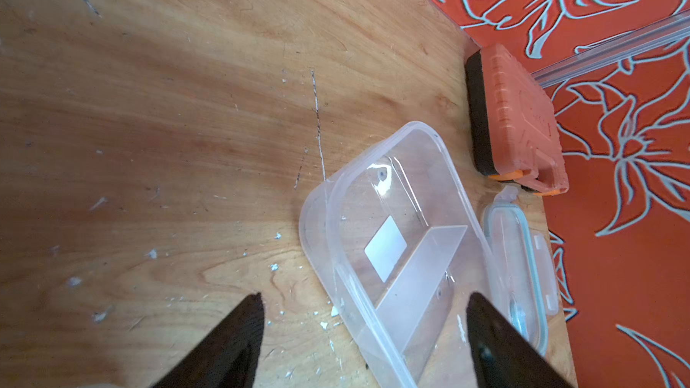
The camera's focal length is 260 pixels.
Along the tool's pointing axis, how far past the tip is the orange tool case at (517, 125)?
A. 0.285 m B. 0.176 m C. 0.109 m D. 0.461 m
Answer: A
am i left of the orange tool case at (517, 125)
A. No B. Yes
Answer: B
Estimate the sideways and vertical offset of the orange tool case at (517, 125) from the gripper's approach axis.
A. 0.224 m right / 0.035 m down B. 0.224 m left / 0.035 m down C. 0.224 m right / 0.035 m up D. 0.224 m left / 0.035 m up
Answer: A
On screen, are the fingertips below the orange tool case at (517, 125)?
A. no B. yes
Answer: B
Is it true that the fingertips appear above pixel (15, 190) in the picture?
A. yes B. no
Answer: B
